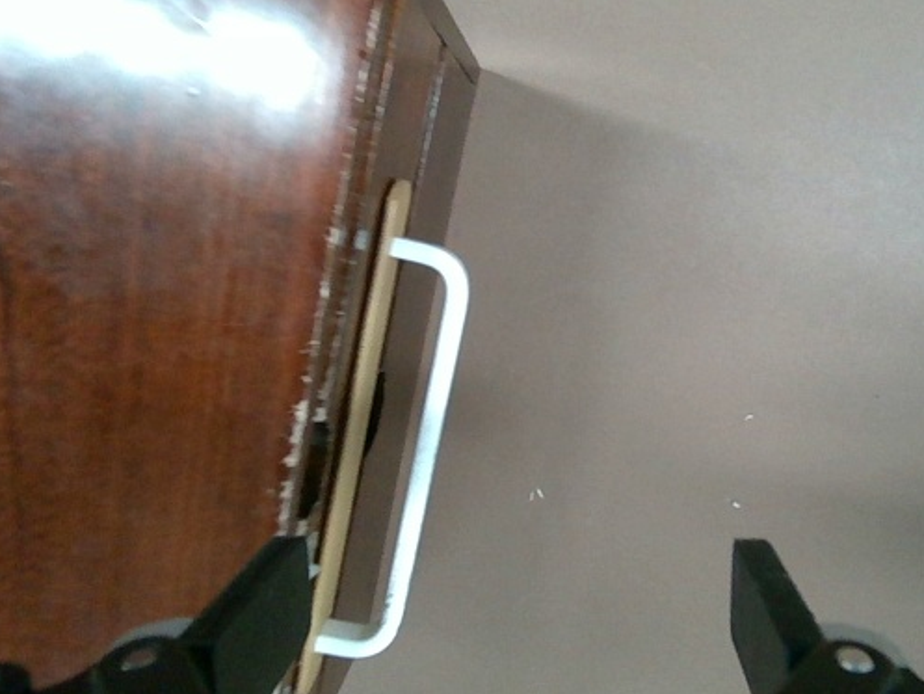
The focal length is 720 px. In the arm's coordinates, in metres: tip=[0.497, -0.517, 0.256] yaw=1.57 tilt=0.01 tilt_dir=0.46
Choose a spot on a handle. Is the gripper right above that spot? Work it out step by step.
Handle: pixel (343, 639)
Spot straight below the gripper: (546, 364)
Error right in the image ≈ -0.077 m
Error up in the image ≈ -0.078 m
Image right, in the arm's axes = (cos(yaw), sin(yaw)) = (cos(1.57), sin(1.57)) = (0.001, 1.000)
Image up, in the arm's axes = (-sin(yaw), cos(yaw)) = (-1.000, 0.001)
Move = error right * image right + error up * image up = -0.077 * (0.001, 1.000) + (-0.078) * (-1.000, 0.001) = (0.078, -0.077) m
New position = tip + move = (0.497, -0.517) + (0.078, -0.077) = (0.575, -0.594) m
Length of the move = sqrt(0.078^2 + (-0.077)^2) = 0.110 m
Lined up (within 0.02 m)? 0.110 >= 0.02, so no
